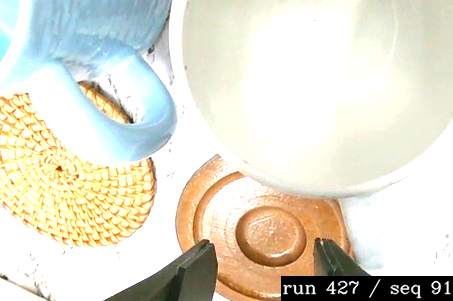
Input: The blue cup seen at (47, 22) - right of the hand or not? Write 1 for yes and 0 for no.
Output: 0
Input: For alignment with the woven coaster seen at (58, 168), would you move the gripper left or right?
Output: left
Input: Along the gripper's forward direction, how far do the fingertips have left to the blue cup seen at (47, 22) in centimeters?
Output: 2.5
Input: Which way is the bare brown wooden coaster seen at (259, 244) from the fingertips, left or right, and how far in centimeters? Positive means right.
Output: -0.6
